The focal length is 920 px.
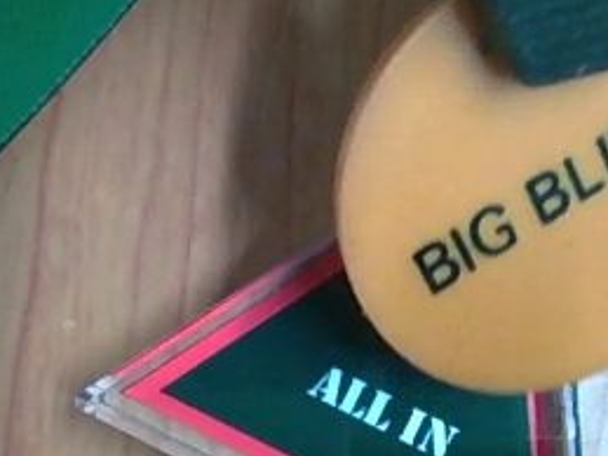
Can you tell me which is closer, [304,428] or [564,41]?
[564,41]

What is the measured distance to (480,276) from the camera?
0.097m

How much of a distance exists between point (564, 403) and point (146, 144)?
0.063m

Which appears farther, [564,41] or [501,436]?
[501,436]

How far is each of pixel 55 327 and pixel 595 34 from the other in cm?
7.3

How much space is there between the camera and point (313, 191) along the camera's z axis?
0.120m

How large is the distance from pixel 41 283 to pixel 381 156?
0.164ft

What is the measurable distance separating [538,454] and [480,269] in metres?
0.032

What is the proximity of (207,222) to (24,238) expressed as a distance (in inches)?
0.91

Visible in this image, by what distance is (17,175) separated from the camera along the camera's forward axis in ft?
0.385

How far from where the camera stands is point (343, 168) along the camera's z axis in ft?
0.300

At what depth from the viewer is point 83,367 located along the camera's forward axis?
11.6 cm

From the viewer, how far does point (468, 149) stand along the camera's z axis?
0.303ft

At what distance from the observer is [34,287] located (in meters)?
0.116

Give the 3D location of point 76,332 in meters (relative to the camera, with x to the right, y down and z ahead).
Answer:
(-0.029, 0.013, 0.116)

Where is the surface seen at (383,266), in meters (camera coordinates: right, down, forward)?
(0.008, 0.004, 0.094)

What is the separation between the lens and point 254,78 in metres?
0.121

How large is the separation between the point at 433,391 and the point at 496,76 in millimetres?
42

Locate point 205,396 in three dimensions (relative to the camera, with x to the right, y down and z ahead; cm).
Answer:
(-1.2, 2.0, 11.2)

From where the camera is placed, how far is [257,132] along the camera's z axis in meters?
0.120

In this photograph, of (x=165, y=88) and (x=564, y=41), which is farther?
(x=165, y=88)
